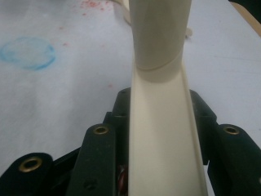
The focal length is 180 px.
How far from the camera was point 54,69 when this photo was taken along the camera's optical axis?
174 mm

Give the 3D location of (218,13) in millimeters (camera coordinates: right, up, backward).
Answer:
(183, 176, -356)

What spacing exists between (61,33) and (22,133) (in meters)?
0.124

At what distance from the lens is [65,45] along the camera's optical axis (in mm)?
197

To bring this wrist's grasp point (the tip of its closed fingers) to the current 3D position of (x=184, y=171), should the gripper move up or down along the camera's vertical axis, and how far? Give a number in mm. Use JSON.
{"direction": "down", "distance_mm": 21}

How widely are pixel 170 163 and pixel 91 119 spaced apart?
0.314 feet

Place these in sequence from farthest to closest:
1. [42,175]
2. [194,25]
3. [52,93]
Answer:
1. [194,25]
2. [52,93]
3. [42,175]

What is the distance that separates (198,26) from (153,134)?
286mm

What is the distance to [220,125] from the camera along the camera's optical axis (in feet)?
0.238

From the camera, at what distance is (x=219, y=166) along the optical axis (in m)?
0.063

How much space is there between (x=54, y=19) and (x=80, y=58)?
0.241 ft

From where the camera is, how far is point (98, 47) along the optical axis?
8.20 inches

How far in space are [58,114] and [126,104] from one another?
0.079m

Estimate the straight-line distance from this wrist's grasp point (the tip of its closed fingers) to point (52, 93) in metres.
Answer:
0.096

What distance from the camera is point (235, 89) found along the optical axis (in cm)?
22.0

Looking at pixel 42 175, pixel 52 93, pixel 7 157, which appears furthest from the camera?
pixel 52 93

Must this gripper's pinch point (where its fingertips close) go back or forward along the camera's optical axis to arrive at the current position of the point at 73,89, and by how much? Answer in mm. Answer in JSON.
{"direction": "forward", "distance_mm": 53}

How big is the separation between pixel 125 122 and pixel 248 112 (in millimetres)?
184

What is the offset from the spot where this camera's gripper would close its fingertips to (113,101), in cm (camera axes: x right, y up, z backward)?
(-3.2, 0.3, -5.4)

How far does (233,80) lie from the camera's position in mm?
231

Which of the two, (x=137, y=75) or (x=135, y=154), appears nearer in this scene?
(x=135, y=154)

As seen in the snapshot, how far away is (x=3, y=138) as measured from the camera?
0.419 ft

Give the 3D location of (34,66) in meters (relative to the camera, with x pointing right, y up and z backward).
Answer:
(-0.089, 0.029, -0.171)

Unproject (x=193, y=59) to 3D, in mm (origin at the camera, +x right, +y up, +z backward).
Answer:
(86, 52, -237)

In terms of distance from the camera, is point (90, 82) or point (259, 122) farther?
point (259, 122)

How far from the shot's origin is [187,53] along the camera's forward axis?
0.243 m

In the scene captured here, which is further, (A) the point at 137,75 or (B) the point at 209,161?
(A) the point at 137,75
